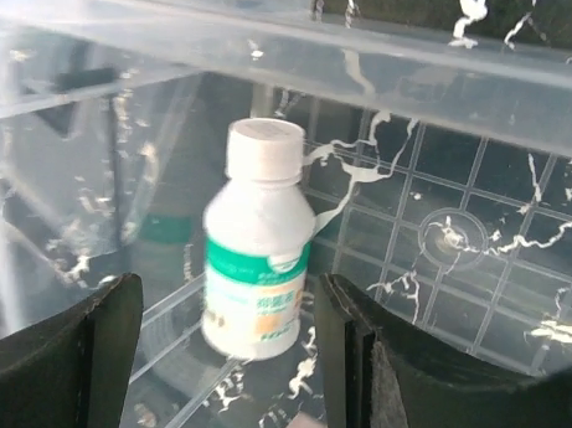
Between point column 464, row 168 and point column 114, row 55, what's closest to the camera? Answer: point column 114, row 55
which is nearer, point column 22, row 158 or point column 571, row 273 Answer: point column 22, row 158
Depth estimate for point column 526, row 338, please. I need it in metres. A rough figure will do. Answer: 0.19
Give me the range from the camera to point column 26, row 160. I need it in metres. A rough figure will do. Answer: 0.13
Tell me if point column 206, row 143 is nearer to the camera than 0.4 m. Write 1 for yes and 0 for no. Answer: 1
